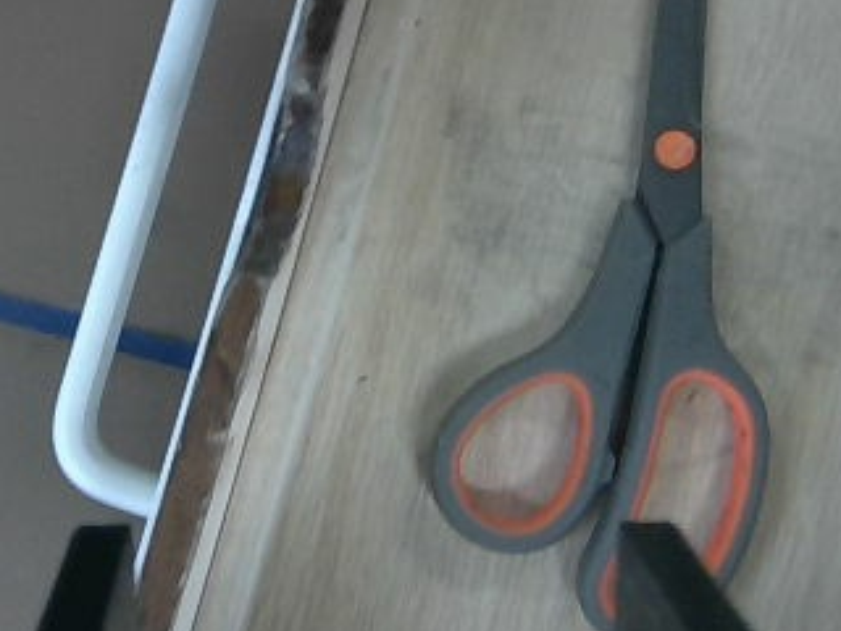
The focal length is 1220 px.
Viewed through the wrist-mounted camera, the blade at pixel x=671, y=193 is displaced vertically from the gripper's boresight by 1.2 inches up.
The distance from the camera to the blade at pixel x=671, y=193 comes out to 12.1 inches.
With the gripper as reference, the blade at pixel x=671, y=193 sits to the right.
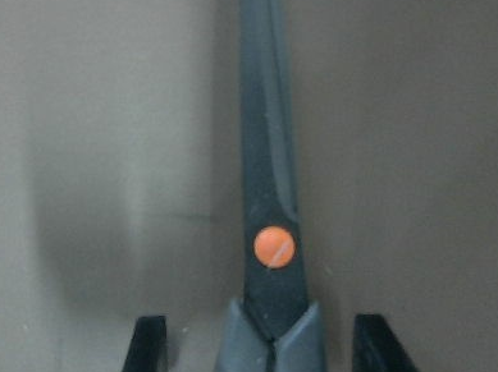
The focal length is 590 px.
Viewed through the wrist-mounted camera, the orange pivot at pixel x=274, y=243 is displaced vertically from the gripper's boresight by 1.2 inches up.
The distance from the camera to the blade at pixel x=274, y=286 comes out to 5.8 inches.
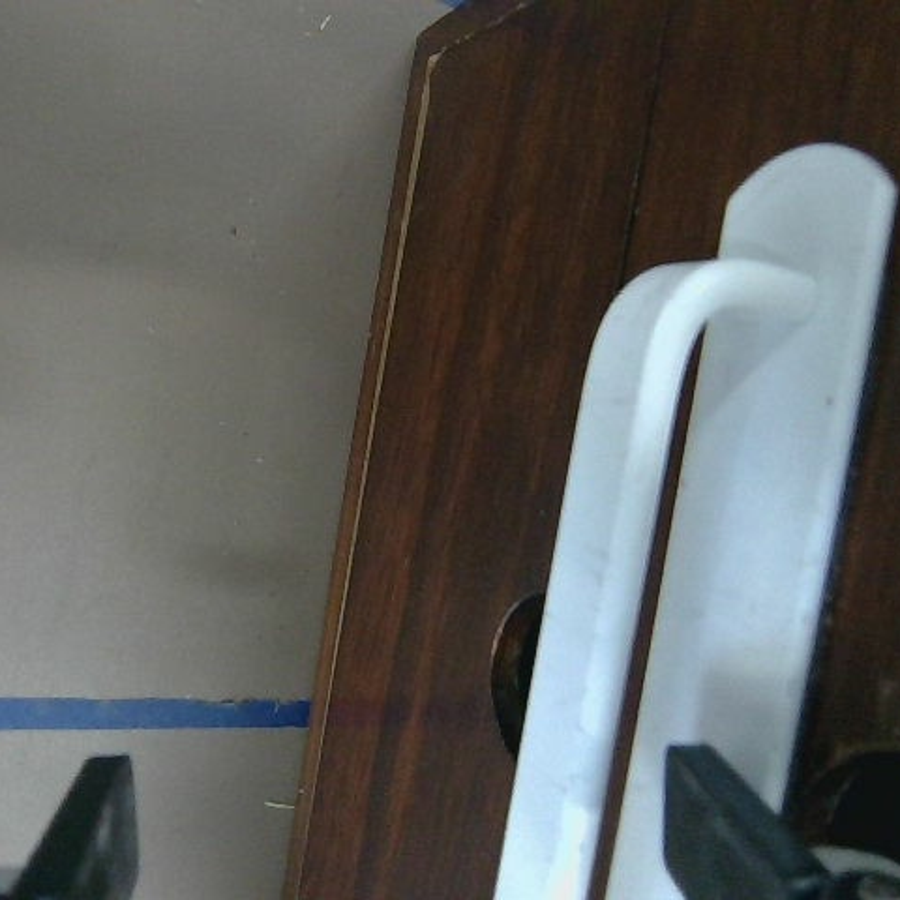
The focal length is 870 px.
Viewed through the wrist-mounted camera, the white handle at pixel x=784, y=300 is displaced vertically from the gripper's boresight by 3.3 inches up.
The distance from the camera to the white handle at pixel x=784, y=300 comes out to 5.1 inches.
